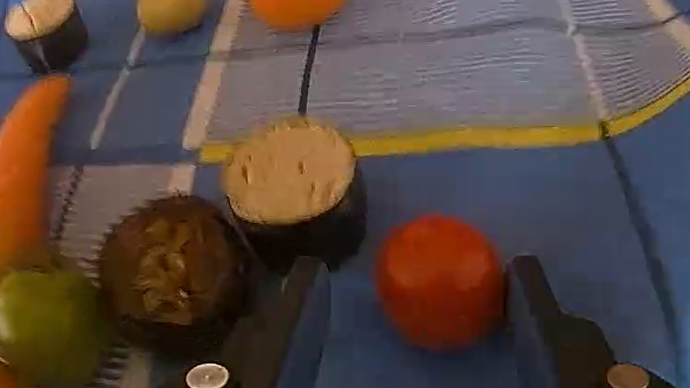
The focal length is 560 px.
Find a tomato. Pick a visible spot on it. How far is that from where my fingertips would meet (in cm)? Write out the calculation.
Where the fingertips would meet: at (419, 274), depth ≈ 12.9 cm
Tomato: at (442, 283), depth ≈ 11.6 cm
Ahead = object depth - fingertip depth = 11.6 - 12.9 = -1.3 cm
Right of the fingertips ≈ 0.5 cm
Down from the fingertips ≈ -0.2 cm
Distance = sqrt(ahead^2 + right^2 + down^2) = sqrt((-1.3)^2 + 0.5^2 + (-0.2)^2) = 1.4 cm
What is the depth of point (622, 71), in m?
0.184
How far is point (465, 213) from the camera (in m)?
0.151
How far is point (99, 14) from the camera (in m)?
0.221
